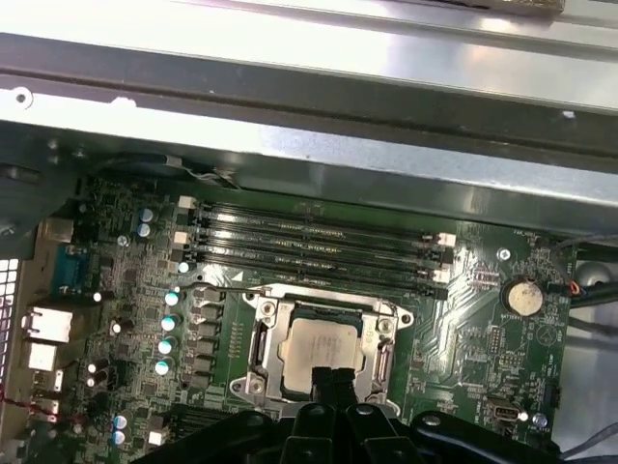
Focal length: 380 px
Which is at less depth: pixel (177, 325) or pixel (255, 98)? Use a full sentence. In the depth comparison of pixel (177, 325) and pixel (255, 98), the closer one is pixel (255, 98).
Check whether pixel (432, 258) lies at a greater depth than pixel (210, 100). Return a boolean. true
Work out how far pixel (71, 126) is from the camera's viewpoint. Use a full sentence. Looking through the camera, pixel (71, 126) is about 83 mm away.
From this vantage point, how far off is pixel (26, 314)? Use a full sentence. In camera coordinates, pixel (26, 314) has a depth of 204 mm.
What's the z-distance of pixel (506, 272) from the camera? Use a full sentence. The depth of pixel (506, 272) is 227 mm.
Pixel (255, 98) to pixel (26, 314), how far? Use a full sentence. Pixel (255, 98) and pixel (26, 314) are 200 mm apart.
